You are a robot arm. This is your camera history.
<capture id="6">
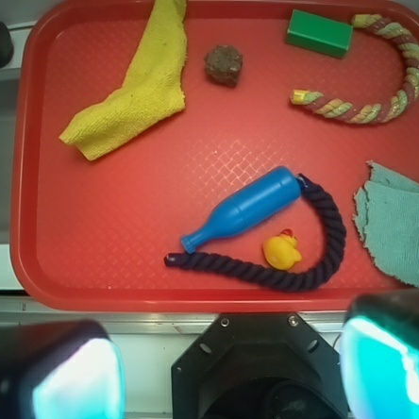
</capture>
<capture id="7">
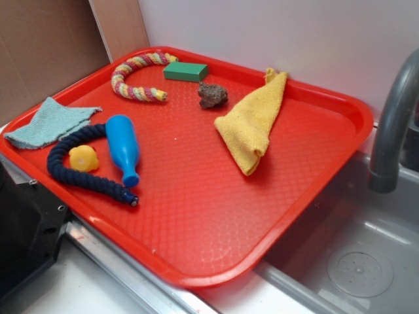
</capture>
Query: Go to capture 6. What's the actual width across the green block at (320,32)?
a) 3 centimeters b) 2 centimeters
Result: a
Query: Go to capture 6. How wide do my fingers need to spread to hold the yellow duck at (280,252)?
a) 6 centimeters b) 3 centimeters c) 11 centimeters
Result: b
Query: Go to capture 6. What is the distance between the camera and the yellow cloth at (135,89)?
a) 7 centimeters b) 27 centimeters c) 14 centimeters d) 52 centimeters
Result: b
